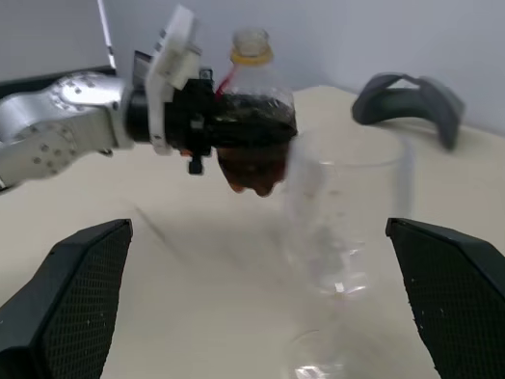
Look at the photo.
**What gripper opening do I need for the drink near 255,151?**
The breadth of the drink near 255,151 is about 6.0 cm.

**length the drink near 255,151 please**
The length of the drink near 255,151 is about 12.7 cm.

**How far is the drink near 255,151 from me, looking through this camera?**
In this image, the depth of the drink near 255,151 is roughly 30.9 cm.

